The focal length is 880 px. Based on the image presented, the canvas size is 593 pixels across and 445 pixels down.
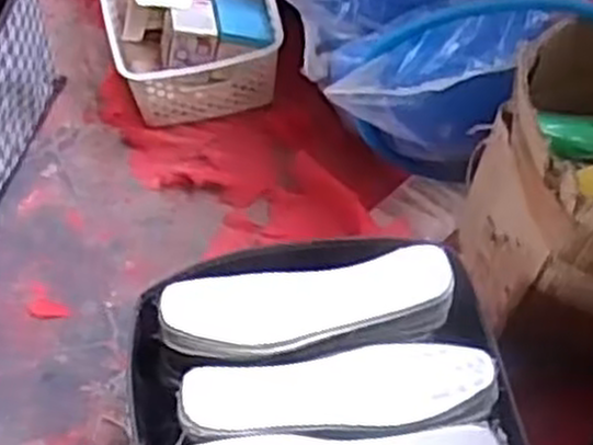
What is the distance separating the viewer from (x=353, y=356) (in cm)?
67.6

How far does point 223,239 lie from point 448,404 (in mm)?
392

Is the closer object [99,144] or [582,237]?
[582,237]

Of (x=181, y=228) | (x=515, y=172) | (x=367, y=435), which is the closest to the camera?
(x=367, y=435)

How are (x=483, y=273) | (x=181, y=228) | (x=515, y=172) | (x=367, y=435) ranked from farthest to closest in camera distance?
1. (x=181, y=228)
2. (x=483, y=273)
3. (x=515, y=172)
4. (x=367, y=435)

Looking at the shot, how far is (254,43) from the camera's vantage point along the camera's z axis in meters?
1.047

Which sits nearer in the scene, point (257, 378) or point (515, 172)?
point (257, 378)

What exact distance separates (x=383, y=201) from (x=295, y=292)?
1.002ft

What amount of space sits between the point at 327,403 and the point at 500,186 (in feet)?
0.925

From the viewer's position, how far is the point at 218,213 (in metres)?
0.990

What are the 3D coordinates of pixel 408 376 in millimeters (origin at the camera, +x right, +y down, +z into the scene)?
(85, 117, 661)

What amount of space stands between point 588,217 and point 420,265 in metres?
0.131

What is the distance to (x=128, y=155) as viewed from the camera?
104.8 centimetres

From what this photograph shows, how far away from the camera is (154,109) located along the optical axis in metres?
1.040

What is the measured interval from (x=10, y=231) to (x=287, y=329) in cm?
43.4

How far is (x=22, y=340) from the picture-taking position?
34.37 inches

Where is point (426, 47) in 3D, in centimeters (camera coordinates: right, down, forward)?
(12.4, -16.4, 87.6)

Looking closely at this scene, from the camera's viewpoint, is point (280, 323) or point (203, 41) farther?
point (203, 41)

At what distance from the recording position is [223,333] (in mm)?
675

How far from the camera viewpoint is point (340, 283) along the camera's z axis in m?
0.710

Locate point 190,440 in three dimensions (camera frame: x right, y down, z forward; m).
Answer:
(-0.079, 0.161, 0.631)

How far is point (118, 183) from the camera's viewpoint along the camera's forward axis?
40.06 inches

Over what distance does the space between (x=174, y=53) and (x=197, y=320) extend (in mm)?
461
